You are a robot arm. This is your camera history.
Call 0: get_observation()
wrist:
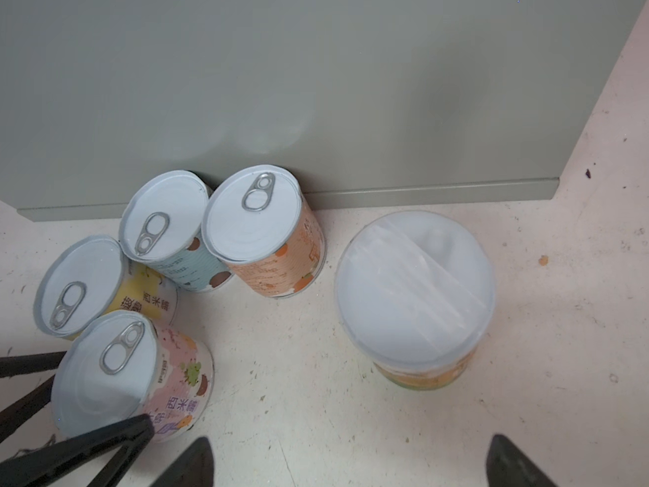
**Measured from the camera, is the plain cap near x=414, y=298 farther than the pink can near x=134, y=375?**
No.

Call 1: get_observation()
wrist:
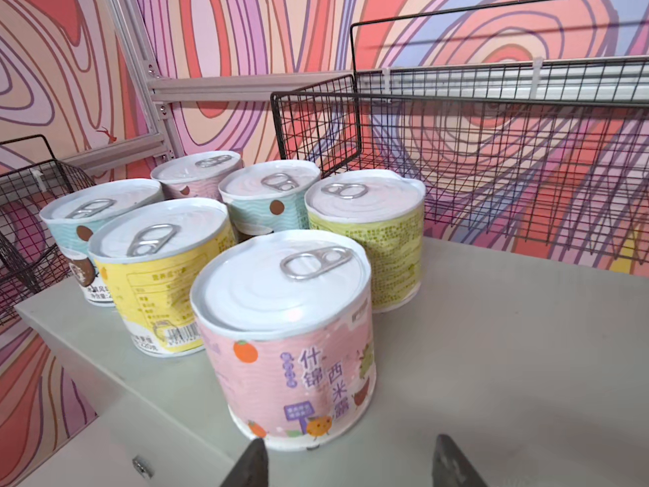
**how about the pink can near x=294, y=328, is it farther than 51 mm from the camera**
Yes.

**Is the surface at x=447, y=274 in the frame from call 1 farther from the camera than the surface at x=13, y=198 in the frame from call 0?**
No.

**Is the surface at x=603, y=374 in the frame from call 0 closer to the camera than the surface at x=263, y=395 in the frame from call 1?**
No.

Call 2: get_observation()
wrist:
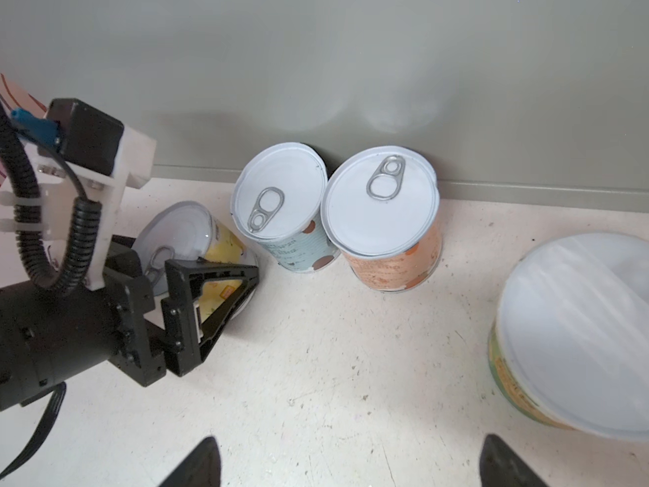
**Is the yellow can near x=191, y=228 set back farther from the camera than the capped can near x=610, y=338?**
Yes.

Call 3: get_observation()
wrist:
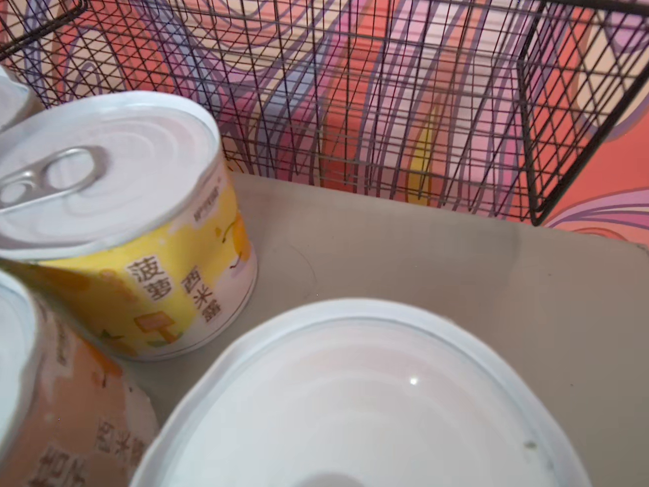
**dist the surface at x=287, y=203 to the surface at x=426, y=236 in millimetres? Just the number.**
76

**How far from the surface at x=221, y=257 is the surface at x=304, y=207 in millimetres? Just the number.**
70

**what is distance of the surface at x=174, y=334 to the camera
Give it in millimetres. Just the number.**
125

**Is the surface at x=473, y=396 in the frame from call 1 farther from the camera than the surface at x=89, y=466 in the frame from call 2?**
No.

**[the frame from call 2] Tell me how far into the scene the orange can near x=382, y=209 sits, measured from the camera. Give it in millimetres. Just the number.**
205

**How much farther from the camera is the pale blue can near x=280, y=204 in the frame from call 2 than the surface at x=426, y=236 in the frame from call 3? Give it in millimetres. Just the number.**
67

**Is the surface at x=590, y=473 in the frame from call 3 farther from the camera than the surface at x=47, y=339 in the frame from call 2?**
No.

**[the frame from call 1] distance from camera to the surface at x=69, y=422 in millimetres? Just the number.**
632

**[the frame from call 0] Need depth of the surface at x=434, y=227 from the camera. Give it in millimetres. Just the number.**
163

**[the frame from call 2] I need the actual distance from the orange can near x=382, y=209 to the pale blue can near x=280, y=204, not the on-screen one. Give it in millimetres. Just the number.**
73

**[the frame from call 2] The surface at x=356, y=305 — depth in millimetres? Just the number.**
251

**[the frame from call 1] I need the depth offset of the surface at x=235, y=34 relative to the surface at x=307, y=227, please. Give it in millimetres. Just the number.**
284

